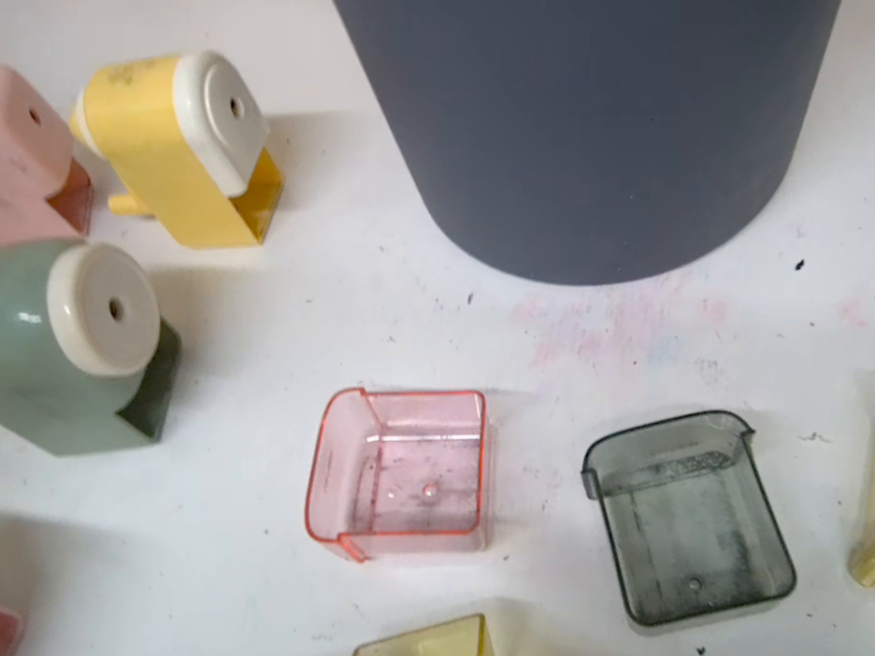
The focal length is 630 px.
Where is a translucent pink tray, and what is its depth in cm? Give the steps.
Pixel: (398, 483)
Opposite edges: (311, 474), (487, 474)
Size in pixels = 487 - 311 = 176 px
Actual size ≈ 6.7 cm
Distance = focal length × actual size / size in pixels = 630 × 6.7 / 176 = 24.0 cm
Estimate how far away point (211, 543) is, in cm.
25.6
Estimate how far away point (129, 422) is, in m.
0.270
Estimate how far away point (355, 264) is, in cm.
31.8
